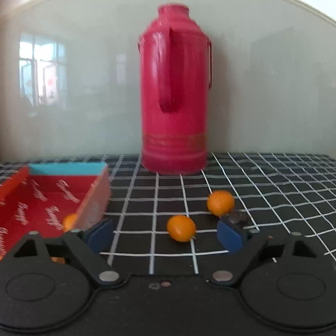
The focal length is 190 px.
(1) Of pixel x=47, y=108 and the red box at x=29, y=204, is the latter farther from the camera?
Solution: no
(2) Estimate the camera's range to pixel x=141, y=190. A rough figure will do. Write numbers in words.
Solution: thirty-two centimetres
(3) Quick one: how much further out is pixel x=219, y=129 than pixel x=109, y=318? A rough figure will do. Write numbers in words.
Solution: forty-six centimetres
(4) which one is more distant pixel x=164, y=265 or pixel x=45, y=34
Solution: pixel x=45, y=34
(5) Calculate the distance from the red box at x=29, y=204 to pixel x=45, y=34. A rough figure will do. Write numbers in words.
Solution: forty-eight centimetres
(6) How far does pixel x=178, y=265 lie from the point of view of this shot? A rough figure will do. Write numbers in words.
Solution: eighteen centimetres
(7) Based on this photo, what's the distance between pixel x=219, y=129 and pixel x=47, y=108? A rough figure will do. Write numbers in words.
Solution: forty-nine centimetres
